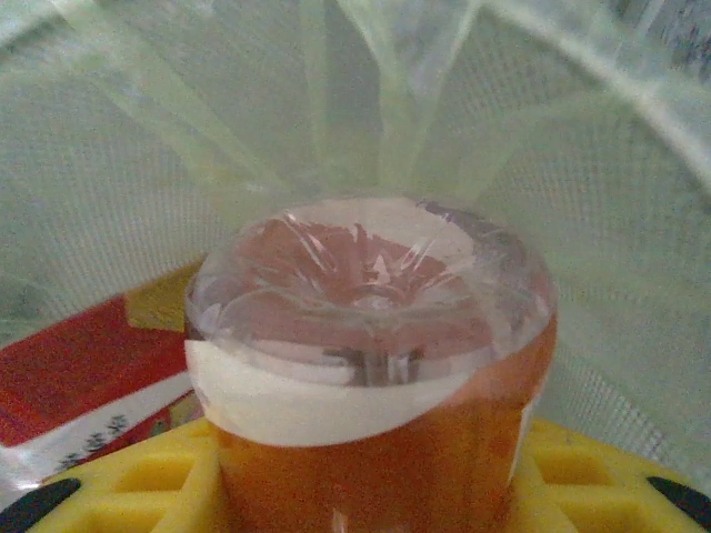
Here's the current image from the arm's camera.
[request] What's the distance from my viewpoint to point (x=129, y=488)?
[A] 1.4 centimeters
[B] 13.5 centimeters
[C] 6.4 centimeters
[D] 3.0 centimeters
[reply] C
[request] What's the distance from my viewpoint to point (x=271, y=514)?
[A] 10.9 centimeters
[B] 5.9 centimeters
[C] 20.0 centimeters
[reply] B
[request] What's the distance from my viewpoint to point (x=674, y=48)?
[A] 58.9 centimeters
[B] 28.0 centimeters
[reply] B
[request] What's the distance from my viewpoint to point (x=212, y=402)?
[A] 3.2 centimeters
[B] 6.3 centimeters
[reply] B
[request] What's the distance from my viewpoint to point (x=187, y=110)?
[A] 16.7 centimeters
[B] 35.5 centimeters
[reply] A
